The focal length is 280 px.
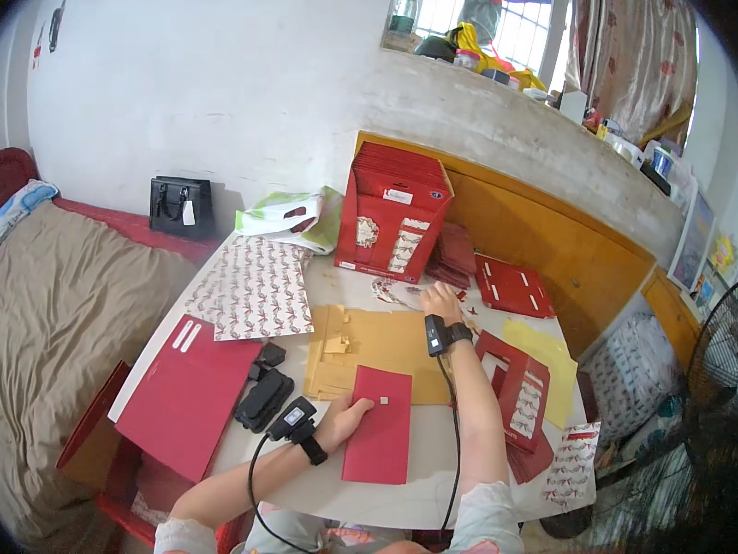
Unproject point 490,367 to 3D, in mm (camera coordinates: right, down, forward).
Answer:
(243, 178, 506)

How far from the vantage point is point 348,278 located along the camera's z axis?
63.3cm

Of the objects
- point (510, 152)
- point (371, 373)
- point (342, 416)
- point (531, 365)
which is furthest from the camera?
point (510, 152)

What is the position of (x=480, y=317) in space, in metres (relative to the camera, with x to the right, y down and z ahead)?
(0.262, 0.093, 0.623)

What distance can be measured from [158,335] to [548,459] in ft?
2.51

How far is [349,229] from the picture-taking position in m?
0.56

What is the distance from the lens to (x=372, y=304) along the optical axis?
0.58 meters

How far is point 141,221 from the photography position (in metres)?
0.78

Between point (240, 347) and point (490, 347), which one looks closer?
point (240, 347)

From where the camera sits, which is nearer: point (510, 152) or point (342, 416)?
point (342, 416)

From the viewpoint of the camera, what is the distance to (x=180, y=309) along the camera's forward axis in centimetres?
45.6

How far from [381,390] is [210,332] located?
308mm

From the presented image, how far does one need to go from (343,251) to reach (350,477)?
1.450 ft

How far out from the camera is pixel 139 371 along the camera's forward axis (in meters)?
0.34

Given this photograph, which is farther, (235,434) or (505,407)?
(505,407)

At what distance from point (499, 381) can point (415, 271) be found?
12.01 inches

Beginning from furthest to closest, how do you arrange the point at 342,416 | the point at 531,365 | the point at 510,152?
the point at 510,152, the point at 531,365, the point at 342,416

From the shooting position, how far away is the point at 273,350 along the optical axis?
17.81 inches

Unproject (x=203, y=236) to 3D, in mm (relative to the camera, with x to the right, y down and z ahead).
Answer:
(-565, -141, 844)

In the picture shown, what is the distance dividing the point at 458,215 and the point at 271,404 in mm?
707

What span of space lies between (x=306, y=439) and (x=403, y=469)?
0.448 ft

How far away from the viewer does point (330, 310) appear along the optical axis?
0.54 metres

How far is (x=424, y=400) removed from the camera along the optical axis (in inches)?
17.14
